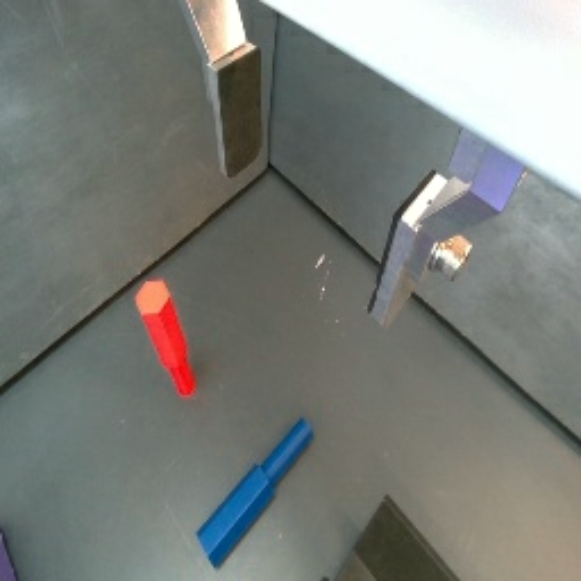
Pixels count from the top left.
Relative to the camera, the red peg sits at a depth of 0.24 m.
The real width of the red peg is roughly 0.02 m.
